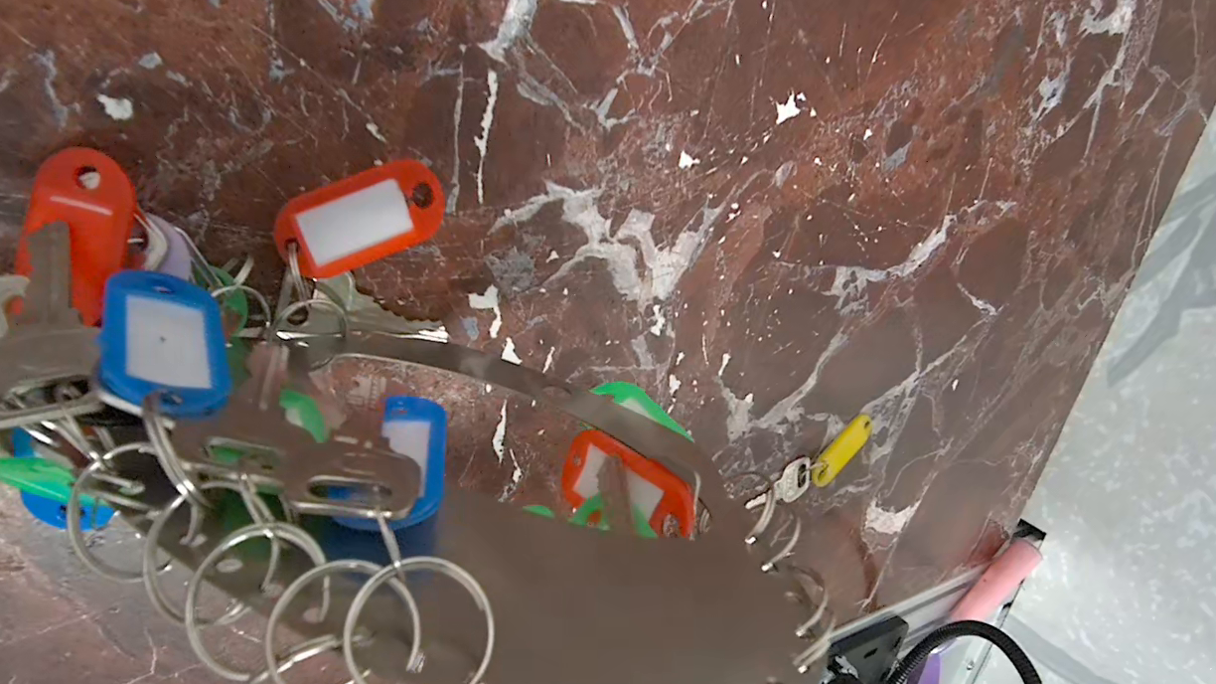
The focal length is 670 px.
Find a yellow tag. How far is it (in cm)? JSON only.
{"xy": [842, 450], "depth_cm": 38.4}
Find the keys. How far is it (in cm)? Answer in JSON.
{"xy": [792, 479], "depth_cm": 37.1}
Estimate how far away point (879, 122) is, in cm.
29.2
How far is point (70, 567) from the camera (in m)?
0.193
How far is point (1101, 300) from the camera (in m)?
0.490
